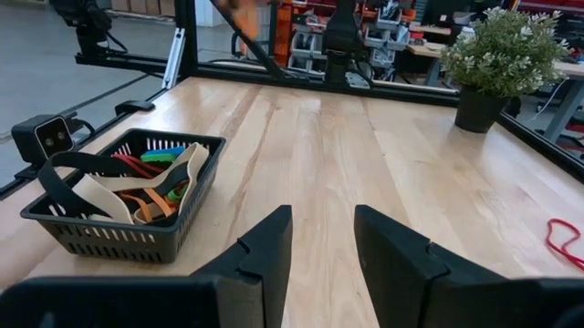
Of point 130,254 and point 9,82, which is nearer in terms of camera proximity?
point 130,254

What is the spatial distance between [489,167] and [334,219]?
310 mm

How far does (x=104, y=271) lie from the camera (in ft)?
0.782

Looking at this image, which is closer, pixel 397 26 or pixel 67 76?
pixel 397 26

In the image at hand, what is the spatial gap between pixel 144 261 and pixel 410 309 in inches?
9.42

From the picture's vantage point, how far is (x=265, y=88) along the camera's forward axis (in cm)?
71.0

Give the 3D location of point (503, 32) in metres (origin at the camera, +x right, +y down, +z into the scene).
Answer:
(0.355, -0.227, 0.496)

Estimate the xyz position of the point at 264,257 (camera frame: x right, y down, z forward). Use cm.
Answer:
(-0.7, 2.0, 6.6)

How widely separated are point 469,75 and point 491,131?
15.0 centimetres

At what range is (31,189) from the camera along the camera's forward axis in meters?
0.315

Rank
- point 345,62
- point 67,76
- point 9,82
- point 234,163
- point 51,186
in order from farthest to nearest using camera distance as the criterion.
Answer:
point 67,76
point 9,82
point 345,62
point 234,163
point 51,186

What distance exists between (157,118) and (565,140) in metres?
3.331

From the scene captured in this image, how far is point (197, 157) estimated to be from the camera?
11.40 inches

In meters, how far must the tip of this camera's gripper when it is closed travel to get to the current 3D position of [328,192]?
0.260

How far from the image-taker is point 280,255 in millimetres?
75

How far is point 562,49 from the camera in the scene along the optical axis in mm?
481

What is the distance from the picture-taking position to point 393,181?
40.2cm

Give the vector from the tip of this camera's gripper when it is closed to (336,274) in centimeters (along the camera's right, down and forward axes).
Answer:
(2.7, 7.8, 15.2)

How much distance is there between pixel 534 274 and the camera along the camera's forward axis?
11.15 inches

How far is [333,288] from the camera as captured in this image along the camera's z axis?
0.817 feet

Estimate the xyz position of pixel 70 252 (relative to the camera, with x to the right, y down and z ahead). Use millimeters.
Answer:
(-184, 72, 242)

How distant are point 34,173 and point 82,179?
0.165 meters

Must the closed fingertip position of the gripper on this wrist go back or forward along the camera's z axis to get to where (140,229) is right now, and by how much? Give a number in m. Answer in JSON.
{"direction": "forward", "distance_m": 0.103}

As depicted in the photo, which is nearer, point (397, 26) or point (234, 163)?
point (234, 163)

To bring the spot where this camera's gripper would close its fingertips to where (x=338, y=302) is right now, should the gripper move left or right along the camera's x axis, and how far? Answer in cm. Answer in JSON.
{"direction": "right", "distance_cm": 2.6}

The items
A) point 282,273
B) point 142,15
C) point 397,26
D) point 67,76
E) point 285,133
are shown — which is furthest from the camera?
point 142,15
